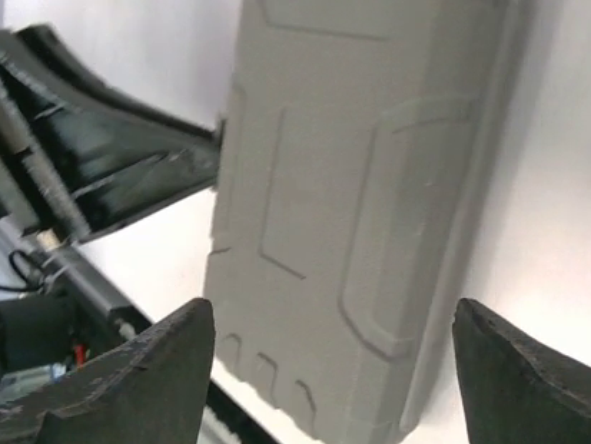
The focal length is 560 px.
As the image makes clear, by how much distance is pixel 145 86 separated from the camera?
406 millimetres

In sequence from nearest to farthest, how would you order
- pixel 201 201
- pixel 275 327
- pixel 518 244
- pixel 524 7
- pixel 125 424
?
pixel 125 424
pixel 524 7
pixel 518 244
pixel 275 327
pixel 201 201

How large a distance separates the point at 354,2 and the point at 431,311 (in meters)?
0.117

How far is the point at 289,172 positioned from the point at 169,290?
0.202m

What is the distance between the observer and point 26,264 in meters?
0.584

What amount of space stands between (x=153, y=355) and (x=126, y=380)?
0.47 inches

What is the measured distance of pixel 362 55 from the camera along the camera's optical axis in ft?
0.656

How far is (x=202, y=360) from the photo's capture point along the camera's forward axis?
13.6 centimetres

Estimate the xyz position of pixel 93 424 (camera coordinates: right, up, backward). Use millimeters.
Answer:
(-27, -27, -76)

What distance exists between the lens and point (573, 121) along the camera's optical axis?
0.623ft

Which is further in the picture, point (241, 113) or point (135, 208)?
point (135, 208)

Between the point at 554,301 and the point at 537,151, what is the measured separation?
0.182ft

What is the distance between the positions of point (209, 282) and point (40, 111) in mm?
107

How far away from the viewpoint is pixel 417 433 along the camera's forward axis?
0.805 feet

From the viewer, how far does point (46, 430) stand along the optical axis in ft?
0.221

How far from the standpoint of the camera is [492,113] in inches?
7.49

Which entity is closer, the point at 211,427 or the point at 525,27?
the point at 525,27

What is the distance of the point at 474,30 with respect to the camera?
181 mm

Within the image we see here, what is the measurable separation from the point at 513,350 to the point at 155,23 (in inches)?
14.14

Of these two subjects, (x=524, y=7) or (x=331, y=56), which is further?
(x=331, y=56)

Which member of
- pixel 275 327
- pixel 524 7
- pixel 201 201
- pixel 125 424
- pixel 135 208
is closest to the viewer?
pixel 125 424

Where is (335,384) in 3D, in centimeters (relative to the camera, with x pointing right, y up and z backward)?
(1.6, -6.4, -21.6)

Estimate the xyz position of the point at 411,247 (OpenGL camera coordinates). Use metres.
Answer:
(0.041, -0.009, -0.194)
